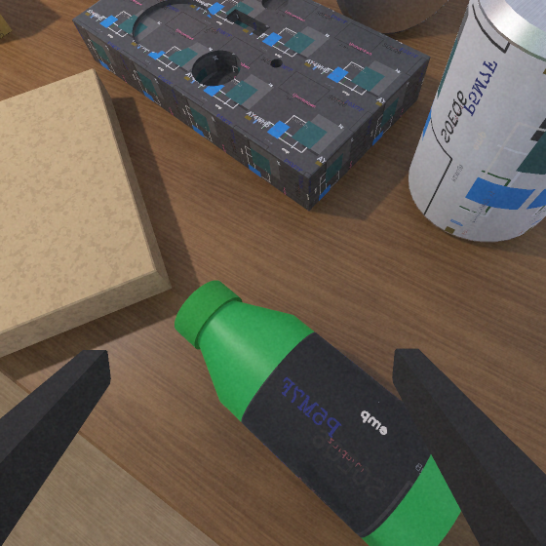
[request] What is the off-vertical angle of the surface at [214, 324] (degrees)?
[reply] 64
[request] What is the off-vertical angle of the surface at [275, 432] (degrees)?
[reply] 44
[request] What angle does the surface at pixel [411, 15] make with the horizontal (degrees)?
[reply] 90
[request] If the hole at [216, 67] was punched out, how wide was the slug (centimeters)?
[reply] 3.0
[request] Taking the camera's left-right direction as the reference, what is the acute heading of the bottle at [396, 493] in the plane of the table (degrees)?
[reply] 41
